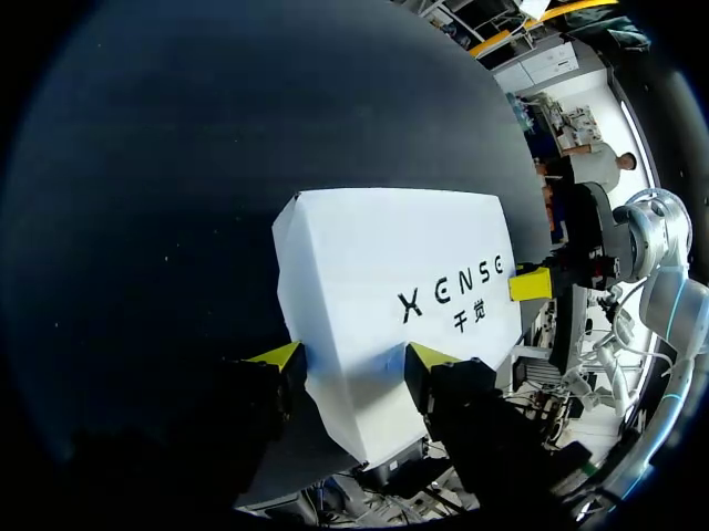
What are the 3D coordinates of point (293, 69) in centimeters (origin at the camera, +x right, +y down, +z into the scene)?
(-5.0, -15.2, 13.5)

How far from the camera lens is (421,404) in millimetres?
80

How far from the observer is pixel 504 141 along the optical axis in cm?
34.6

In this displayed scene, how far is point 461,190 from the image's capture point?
222 mm

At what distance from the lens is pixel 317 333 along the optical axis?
0.332 ft

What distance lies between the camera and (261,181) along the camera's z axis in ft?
0.397

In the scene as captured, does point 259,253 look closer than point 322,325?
No

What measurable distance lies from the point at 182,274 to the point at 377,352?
4.14 inches

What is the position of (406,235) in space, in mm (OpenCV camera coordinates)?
(26, -13, 120)

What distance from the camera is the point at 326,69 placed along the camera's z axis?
151mm

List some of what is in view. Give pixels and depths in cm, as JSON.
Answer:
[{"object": "box", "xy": [387, 267], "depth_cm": 11.2}]

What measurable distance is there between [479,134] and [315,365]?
1.171 ft

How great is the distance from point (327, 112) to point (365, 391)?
0.591 ft

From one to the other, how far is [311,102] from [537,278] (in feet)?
0.821

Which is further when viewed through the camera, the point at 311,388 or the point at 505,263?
the point at 505,263

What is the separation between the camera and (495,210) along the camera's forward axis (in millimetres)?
188

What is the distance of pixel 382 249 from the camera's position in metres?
0.111

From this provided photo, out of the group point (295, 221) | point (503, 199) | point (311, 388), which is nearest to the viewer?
point (295, 221)
